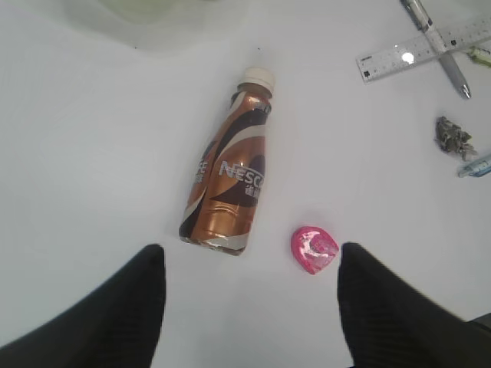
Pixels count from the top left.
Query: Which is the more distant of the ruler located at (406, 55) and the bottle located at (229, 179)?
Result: ruler
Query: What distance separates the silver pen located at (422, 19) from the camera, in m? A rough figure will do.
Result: 0.40
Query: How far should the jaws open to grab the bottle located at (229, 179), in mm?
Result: 51
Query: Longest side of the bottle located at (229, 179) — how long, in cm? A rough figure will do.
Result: 16
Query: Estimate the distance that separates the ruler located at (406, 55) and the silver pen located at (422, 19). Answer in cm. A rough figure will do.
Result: 4
